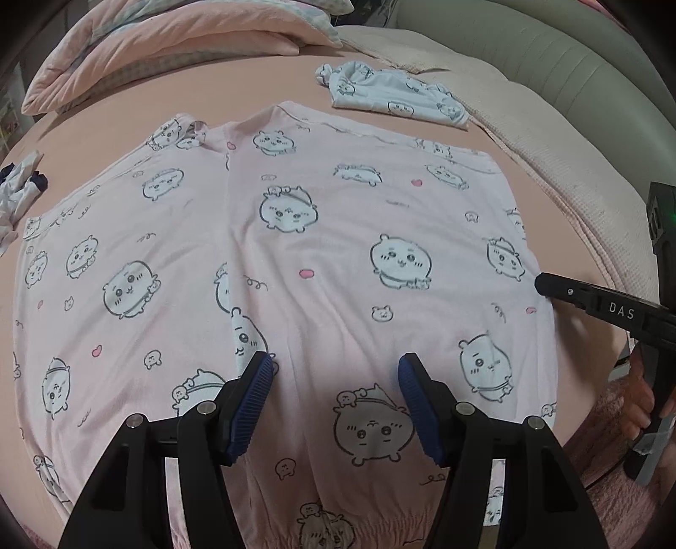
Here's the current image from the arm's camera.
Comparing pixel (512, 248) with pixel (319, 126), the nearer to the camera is pixel (512, 248).
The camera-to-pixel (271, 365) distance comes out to twelve centimetres.
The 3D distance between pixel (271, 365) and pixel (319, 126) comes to twenty-five centimetres.
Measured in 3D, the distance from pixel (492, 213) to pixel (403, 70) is forty-nine centimetres.
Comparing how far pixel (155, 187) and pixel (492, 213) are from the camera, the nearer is pixel (155, 187).
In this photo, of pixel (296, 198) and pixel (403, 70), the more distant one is pixel (403, 70).
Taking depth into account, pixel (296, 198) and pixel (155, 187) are thirteen centimetres apart.
